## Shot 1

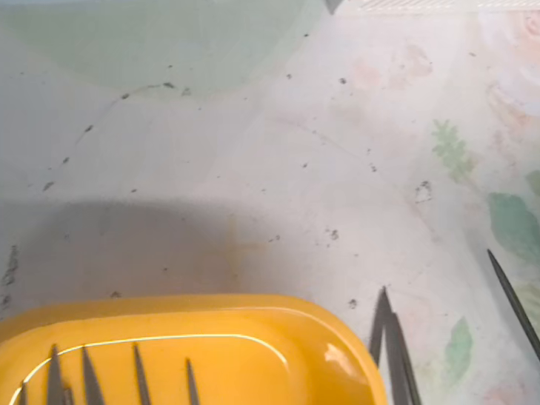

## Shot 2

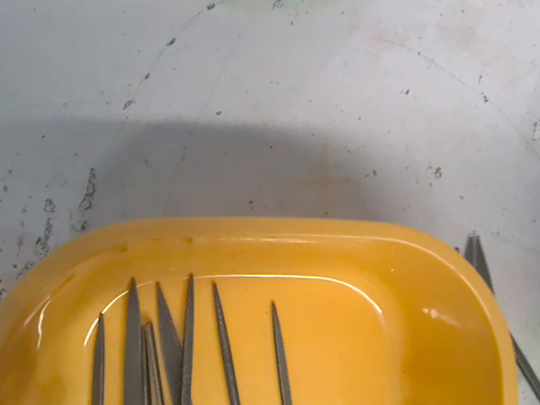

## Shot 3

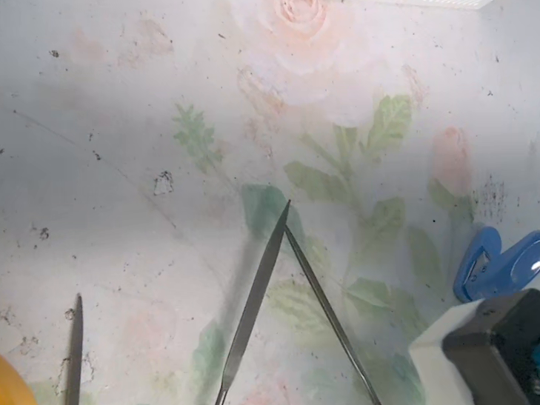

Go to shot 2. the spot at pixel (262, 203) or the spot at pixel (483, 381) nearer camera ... The spot at pixel (483, 381).
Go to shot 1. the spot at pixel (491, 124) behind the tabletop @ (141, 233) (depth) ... 6.0 cm.
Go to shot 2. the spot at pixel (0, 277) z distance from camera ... 19.9 cm.
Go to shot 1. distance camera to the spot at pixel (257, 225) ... 25.5 cm.
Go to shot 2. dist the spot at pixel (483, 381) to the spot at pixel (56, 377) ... 15.4 cm.
